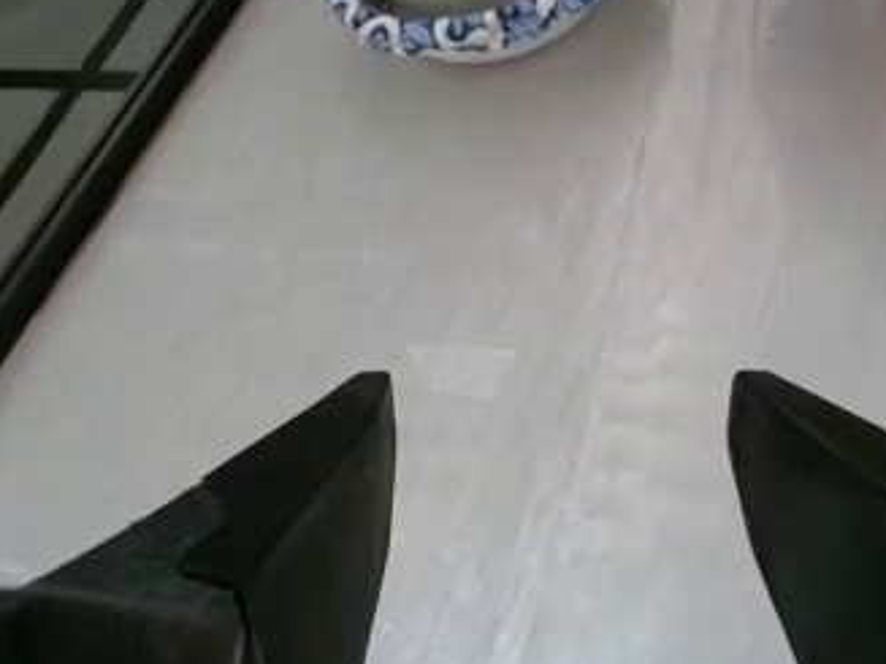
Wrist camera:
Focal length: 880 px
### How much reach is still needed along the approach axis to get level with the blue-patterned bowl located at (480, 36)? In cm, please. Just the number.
38.8

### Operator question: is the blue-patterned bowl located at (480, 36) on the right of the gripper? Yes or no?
No.

